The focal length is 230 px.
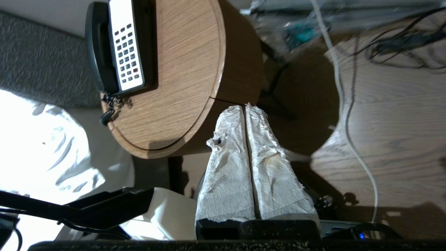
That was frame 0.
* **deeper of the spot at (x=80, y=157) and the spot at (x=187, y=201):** The spot at (x=80, y=157)
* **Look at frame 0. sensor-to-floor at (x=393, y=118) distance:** 72 cm
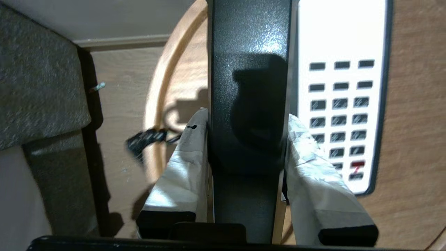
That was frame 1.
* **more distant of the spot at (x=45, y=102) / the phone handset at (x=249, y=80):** The spot at (x=45, y=102)
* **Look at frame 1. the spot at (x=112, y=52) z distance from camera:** 79 cm
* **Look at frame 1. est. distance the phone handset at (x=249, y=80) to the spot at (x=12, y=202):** 51 cm
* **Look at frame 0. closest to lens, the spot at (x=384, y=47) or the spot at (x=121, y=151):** The spot at (x=384, y=47)
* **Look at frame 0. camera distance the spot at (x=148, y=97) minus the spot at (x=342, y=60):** -32 cm
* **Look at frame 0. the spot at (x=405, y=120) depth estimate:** 70 cm
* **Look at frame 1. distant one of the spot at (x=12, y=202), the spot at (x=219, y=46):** The spot at (x=12, y=202)
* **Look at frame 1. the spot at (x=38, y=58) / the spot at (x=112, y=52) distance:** 34 cm
